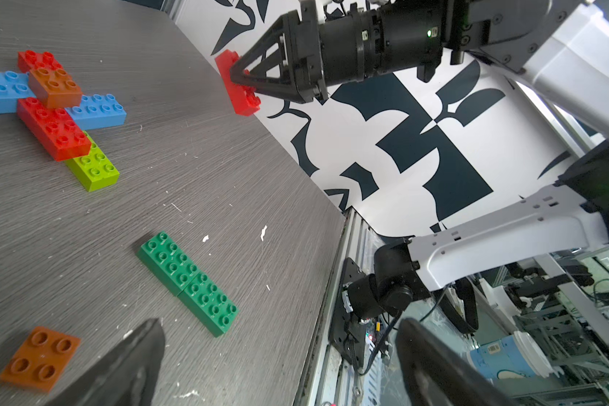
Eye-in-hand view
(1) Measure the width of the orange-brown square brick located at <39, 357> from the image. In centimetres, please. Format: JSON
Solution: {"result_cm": 3.3}
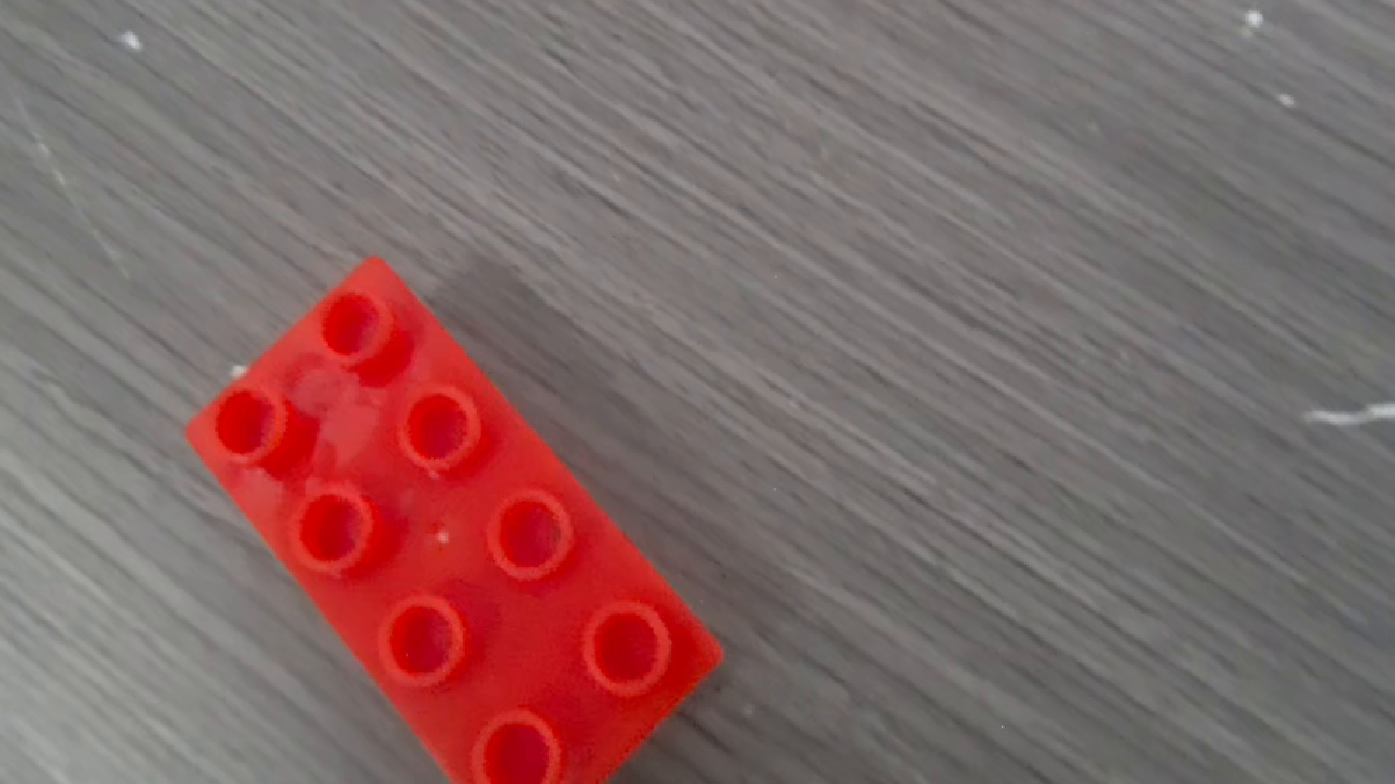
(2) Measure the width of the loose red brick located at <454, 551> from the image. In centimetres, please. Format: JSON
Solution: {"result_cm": 3.0}
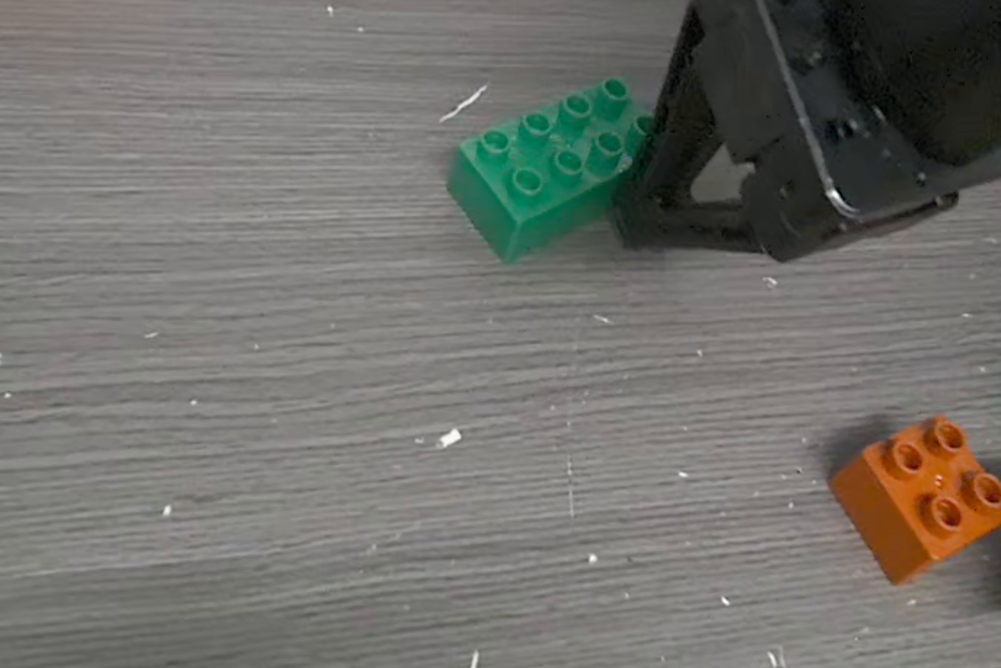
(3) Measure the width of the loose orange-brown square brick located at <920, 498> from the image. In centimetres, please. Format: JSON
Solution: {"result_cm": 3.8}
